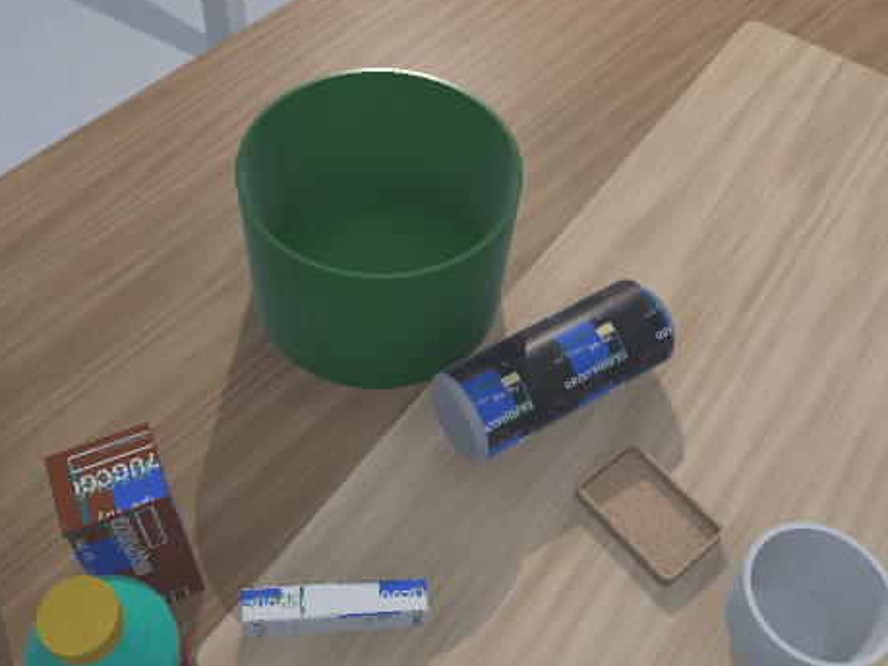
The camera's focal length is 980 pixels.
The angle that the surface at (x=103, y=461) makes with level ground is 0°.
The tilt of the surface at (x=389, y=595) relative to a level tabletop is 0°.
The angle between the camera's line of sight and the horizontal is 56°.
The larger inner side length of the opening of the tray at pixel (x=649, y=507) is 6.3 centimetres.
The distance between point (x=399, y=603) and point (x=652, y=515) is 14.8 centimetres.
